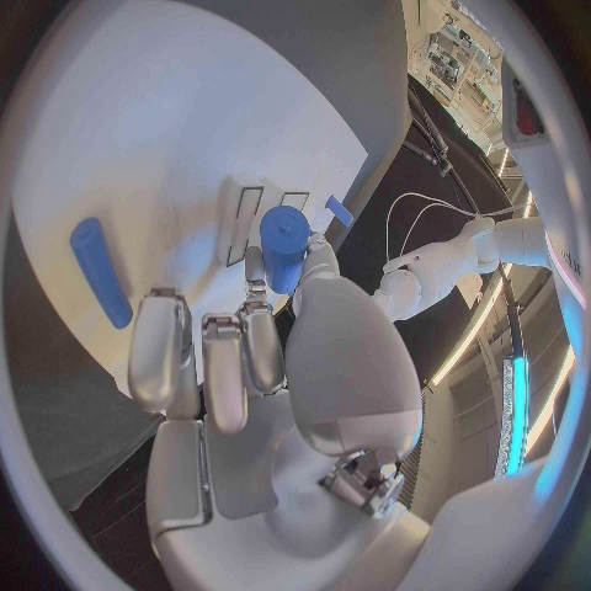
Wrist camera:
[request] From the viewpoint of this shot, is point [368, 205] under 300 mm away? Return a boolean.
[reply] false
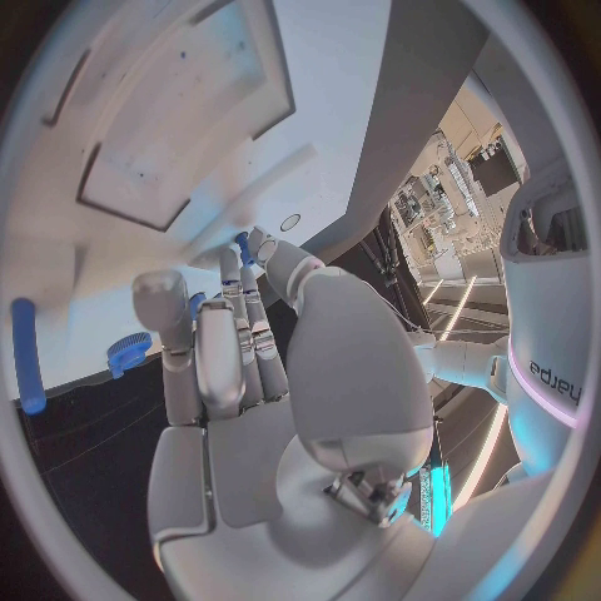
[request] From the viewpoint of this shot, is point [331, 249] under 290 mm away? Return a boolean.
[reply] false
